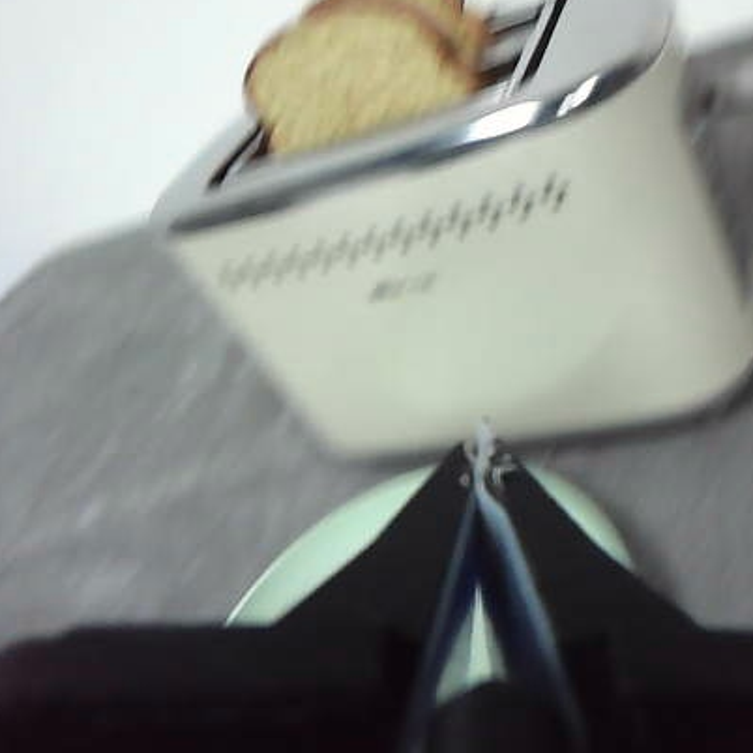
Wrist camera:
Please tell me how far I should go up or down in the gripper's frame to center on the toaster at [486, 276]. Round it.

Move 4 cm down.

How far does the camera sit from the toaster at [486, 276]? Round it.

I'd estimate 34 cm.

